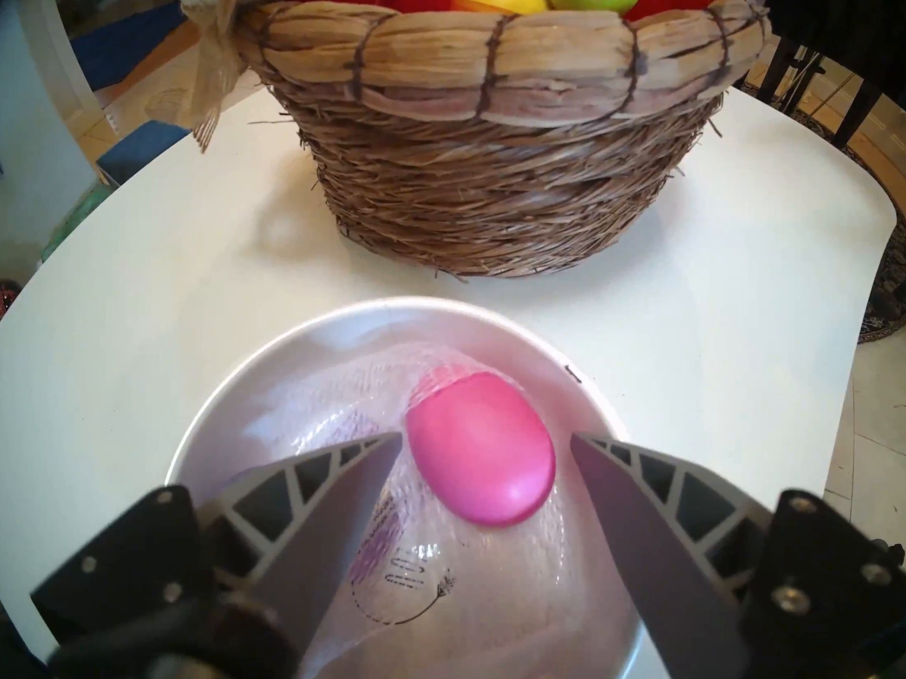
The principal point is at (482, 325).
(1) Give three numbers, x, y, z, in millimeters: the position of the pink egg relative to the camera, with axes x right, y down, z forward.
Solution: (-1, 41, 117)
